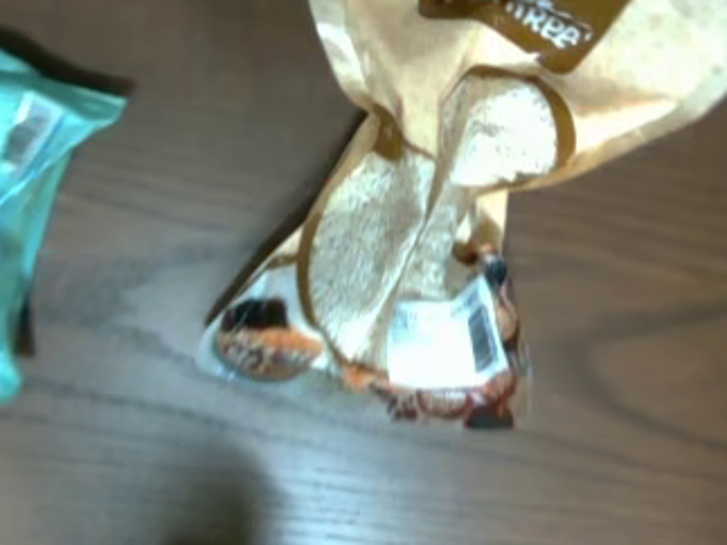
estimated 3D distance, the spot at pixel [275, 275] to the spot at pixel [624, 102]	5.7 in
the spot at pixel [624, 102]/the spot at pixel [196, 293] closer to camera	the spot at pixel [624, 102]
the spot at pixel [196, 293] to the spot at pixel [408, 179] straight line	4.0 in
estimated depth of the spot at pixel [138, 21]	10.7 in
